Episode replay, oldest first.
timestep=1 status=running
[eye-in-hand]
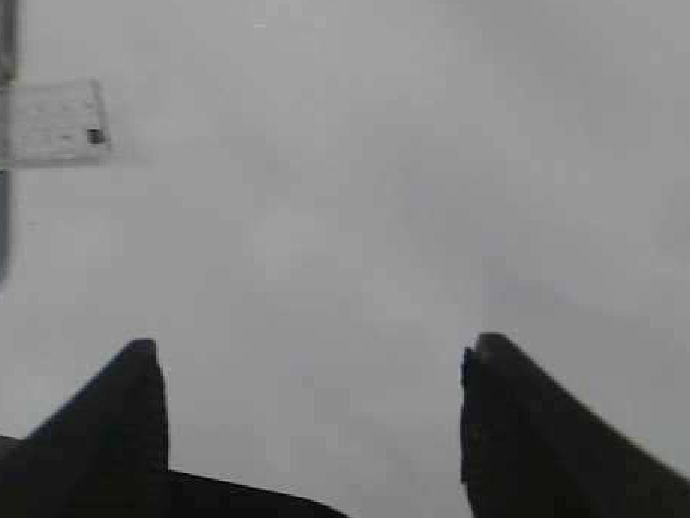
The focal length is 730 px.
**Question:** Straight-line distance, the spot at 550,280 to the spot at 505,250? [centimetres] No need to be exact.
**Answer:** roughly 2 centimeters

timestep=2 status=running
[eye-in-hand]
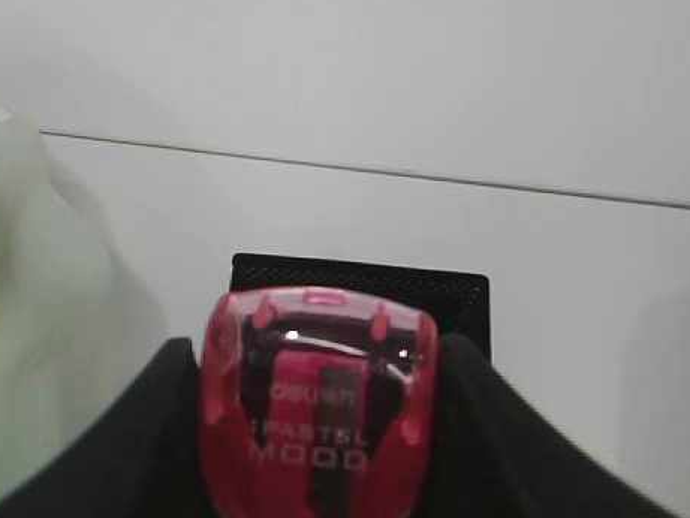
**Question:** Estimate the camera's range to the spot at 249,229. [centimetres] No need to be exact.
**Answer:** roughly 33 centimeters

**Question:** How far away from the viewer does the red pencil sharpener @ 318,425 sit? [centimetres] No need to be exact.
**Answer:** roughly 11 centimeters

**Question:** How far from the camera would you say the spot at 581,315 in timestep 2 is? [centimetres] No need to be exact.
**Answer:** roughly 32 centimeters

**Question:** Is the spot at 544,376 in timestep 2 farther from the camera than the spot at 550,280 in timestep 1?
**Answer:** yes

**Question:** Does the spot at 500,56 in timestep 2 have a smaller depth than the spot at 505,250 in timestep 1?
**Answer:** no

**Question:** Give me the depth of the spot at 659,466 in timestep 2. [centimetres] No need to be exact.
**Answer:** roughly 29 centimeters

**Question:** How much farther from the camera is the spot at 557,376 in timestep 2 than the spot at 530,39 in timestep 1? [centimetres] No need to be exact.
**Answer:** 7 centimeters

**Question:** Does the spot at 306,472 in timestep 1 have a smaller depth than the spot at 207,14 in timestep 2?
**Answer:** yes

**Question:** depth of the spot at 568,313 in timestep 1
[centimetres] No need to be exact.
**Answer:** roughly 26 centimeters

